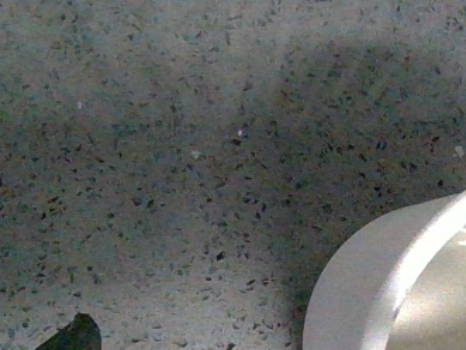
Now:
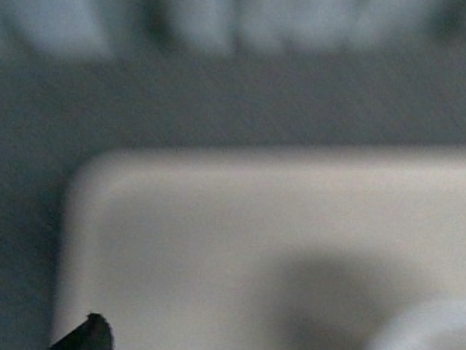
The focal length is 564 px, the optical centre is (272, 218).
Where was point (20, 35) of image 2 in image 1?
out of view
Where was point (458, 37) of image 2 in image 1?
out of view
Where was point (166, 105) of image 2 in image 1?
out of view
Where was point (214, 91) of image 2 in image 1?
out of view
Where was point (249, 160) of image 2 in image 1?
out of view
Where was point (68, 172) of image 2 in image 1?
out of view
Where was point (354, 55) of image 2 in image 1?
out of view
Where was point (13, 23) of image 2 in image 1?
out of view
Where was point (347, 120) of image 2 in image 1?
out of view
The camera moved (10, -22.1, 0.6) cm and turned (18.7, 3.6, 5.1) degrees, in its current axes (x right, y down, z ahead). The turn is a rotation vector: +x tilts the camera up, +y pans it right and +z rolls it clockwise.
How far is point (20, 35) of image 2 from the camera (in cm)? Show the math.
In image 1: out of view, so can't triangulate
Depth: about 34.8 cm
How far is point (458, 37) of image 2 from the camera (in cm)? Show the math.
In image 1: out of view, so can't triangulate
Depth: about 40.0 cm
